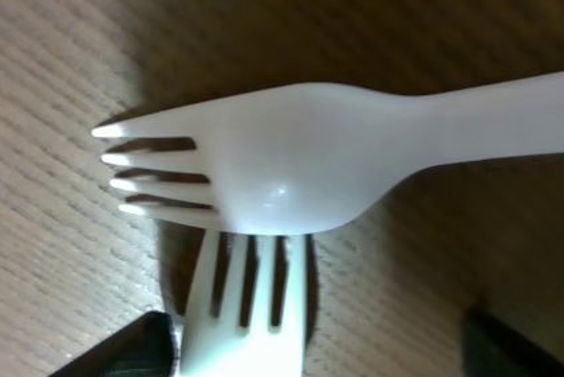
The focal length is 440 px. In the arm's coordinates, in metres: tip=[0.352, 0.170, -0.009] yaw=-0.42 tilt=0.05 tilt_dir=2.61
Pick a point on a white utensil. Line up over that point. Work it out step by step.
White utensil: pixel (243, 361)
Where the gripper would land: (308, 336)
Error right in the image ≈ -0.013 m
Error up in the image ≈ -0.001 m
Image right, in the arm's axes = (cos(yaw), sin(yaw)) = (cos(-0.42), sin(-0.42)) = (0.913, -0.408)
Image up, in the arm's axes = (-sin(yaw), cos(yaw)) = (0.408, 0.913)
Move = error right * image right + error up * image up = -0.013 * (0.913, -0.408) + (-0.001) * (0.408, 0.913) = (-0.012, 0.004) m
Goal = tip + move = (0.352, 0.170) + (-0.012, 0.004) = (0.340, 0.174) m
Length of the move = sqrt((-0.012)^2 + 0.004^2) = 0.013 m
Lined up to begin with (within 0.02 m)? 0.013 < 0.02, so yes
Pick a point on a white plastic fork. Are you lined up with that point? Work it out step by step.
White plastic fork: pixel (307, 146)
Where the gripper would land: (308, 336)
Error right in the image ≈ 0.000 m
Error up in the image ≈ 0.047 m
Image right, in the arm's axes = (cos(yaw), sin(yaw)) = (cos(-0.42), sin(-0.42)) = (0.913, -0.408)
Image up, in the arm's axes = (-sin(yaw), cos(yaw)) = (0.408, 0.913)
Move = error right * image right + error up * image up = 0.000 * (0.913, -0.408) + 0.047 * (0.408, 0.913) = (0.019, 0.043) m
Goal = tip + move = (0.352, 0.170) + (0.019, 0.043) = (0.371, 0.213) m
Length of the move = sqrt(0.019^2 + 0.043^2) = 0.047 m
Lined up (within 0.02 m)? 0.047 >= 0.02, so no
